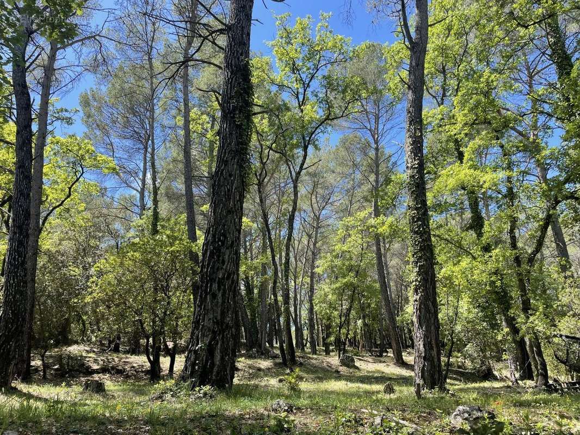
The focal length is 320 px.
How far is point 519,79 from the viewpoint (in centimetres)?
1052

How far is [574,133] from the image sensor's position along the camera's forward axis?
6352mm

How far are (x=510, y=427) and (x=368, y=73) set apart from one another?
16.3 meters

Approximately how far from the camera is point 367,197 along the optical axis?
1847cm

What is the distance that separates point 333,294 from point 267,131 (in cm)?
1040

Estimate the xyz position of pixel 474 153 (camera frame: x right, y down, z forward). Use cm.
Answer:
(556, -193, 957)

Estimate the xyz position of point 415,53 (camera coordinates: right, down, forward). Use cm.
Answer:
(261, -340, 659)

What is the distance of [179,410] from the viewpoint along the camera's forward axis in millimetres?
3201

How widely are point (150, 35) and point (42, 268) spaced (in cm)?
1149

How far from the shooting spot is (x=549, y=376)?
9.80 metres

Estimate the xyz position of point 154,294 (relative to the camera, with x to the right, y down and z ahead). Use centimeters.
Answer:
(-422, 240, 991)

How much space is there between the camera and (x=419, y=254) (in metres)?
5.64

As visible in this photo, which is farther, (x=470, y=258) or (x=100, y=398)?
(x=470, y=258)

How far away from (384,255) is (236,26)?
66.9 ft

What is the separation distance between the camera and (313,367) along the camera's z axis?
1423 centimetres

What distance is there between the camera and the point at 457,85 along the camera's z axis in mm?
11273

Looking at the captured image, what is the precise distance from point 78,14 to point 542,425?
12084 mm

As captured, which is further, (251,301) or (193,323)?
(251,301)

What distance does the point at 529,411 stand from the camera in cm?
359

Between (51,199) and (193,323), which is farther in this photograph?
(51,199)

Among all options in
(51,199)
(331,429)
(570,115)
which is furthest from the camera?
(51,199)

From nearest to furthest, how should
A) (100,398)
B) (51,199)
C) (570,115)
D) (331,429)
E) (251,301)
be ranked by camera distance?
(331,429)
(100,398)
(570,115)
(51,199)
(251,301)

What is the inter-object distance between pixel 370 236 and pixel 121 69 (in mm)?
14652
